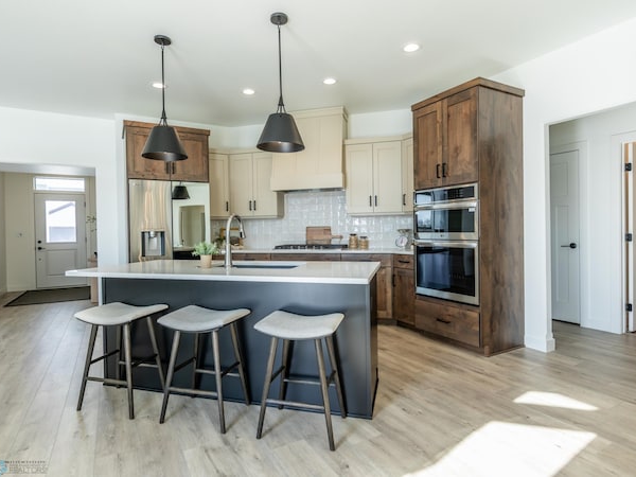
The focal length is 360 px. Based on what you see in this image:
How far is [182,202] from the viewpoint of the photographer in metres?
4.68

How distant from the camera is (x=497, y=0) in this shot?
8.26ft

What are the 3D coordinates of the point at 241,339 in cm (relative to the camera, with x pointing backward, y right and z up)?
(-254, -53, -70)

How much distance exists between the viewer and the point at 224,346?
257 centimetres

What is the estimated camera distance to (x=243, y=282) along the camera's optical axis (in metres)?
2.56

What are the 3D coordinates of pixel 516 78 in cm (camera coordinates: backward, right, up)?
(-360, 199, 159)

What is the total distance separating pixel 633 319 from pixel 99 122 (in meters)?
7.01

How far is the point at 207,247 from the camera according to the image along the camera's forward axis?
9.55 ft

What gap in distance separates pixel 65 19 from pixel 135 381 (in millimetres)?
2746

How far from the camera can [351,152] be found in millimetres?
4759

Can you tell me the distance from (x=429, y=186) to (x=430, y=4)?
1.65 m

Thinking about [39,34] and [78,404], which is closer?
[78,404]

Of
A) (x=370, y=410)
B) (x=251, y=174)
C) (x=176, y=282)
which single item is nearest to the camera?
(x=370, y=410)

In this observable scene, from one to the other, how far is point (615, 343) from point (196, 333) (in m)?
3.95

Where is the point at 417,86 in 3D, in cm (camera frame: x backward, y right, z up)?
(-408, 112, 172)

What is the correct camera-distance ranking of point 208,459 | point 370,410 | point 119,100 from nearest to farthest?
point 208,459, point 370,410, point 119,100

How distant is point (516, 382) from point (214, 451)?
2203 mm

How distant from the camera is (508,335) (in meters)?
3.44

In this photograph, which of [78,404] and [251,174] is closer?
[78,404]

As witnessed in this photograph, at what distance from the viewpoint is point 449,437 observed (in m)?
2.05

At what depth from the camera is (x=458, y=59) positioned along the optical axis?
3433 millimetres

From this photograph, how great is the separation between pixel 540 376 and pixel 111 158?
5576 millimetres

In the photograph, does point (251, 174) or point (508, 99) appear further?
point (251, 174)
